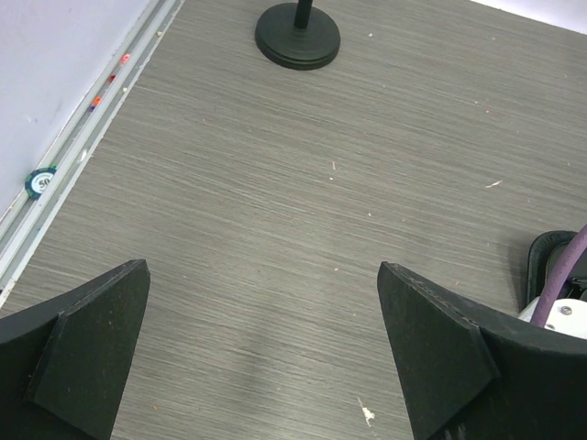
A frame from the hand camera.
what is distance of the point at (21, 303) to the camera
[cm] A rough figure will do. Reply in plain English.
The point at (21, 303) appears at a camera distance of 32 centimetres.

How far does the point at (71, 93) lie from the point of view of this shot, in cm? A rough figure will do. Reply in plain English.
Along the camera's viewing axis, the point at (71, 93) is 44 centimetres out.

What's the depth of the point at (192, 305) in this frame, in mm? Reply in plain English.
In camera coordinates, the point at (192, 305) has a depth of 345 millimetres.

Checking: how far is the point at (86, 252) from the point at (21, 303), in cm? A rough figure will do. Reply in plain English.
From the point at (86, 252) to the point at (21, 303) it is 7 centimetres.

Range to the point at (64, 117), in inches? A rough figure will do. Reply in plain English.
Relative to the camera, the point at (64, 117) sits at a depth of 17 inches.

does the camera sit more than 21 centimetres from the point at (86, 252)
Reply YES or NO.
YES.

